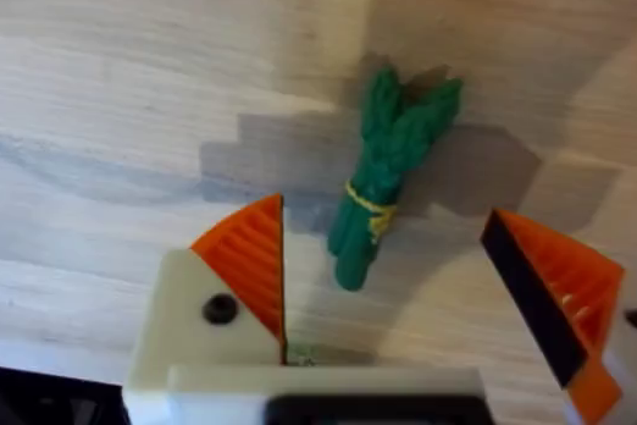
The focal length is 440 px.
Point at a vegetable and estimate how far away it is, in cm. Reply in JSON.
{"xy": [388, 174], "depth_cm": 17.2}
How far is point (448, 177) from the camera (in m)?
0.199
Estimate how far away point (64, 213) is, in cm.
23.1
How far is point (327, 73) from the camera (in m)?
0.173
